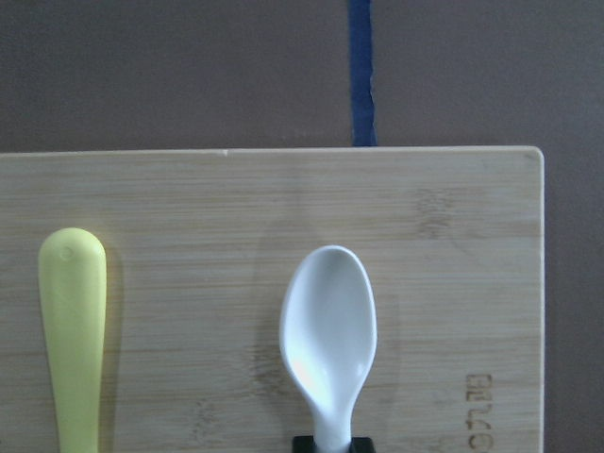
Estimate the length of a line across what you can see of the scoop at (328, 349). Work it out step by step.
Actual span ≈ 3.3 cm
Edges: (280, 349), (375, 349)
Span in the image = 375 - 280 = 95 px
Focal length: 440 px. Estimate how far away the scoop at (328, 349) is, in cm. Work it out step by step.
Depth = focal length × actual span / span in the image = 440 × 3.3 / 95 = 15.3 cm
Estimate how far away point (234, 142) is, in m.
0.18
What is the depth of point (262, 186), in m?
0.16
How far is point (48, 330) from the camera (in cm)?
15.2
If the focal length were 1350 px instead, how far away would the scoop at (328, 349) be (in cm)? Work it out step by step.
Depth = focal length × actual span / span in the image = 1350 × 3.3 / 95 = 46.9 cm
